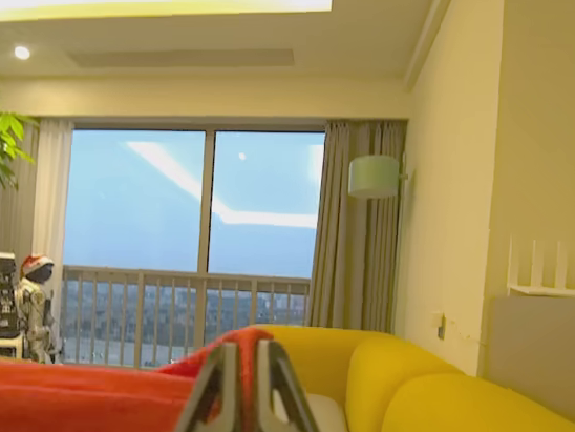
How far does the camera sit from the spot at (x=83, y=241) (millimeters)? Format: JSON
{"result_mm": 3513}
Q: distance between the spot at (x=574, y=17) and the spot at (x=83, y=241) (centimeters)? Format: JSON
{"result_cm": 302.3}
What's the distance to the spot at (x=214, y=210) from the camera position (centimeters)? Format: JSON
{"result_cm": 345.1}
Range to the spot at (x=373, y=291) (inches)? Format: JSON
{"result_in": 121.6}
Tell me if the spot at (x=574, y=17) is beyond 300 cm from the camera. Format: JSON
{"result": false}
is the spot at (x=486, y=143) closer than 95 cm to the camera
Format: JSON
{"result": false}
